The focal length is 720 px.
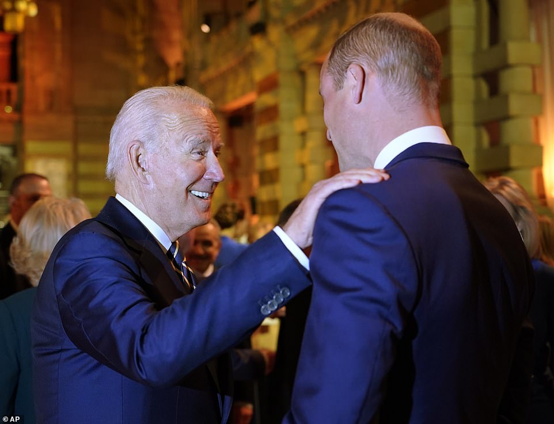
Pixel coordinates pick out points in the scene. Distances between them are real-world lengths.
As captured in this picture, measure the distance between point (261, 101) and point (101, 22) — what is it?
939 centimetres

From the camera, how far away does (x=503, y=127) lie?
19.9ft

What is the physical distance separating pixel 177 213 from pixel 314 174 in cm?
765

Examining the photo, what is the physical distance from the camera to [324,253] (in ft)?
4.57

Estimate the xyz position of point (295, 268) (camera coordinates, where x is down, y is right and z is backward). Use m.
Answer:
(0.13, 0.04, -1.60)

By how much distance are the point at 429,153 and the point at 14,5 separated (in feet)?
45.3

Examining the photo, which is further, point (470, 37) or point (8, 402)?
point (470, 37)

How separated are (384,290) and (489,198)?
0.47 metres

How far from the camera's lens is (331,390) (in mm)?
1330

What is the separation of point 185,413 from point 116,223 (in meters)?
0.56

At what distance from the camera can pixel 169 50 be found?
17703 mm

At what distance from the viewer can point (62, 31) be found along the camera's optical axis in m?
18.0

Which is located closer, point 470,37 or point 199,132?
point 199,132

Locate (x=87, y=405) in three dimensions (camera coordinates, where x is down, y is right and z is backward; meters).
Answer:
(0.48, -0.47, -1.79)

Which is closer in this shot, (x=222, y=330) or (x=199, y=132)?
(x=222, y=330)

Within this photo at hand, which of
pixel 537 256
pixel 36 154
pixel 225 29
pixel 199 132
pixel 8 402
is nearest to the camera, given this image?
pixel 199 132

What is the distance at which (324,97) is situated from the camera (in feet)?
5.57

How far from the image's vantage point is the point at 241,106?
13781mm

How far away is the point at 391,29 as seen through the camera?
1.56m

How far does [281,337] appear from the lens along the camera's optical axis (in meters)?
4.31

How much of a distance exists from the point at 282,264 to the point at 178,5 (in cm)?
1646

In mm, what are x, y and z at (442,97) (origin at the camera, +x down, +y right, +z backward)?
(-1026, 1483, -6480)

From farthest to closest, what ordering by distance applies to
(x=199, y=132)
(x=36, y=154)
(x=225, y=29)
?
(x=36, y=154), (x=225, y=29), (x=199, y=132)
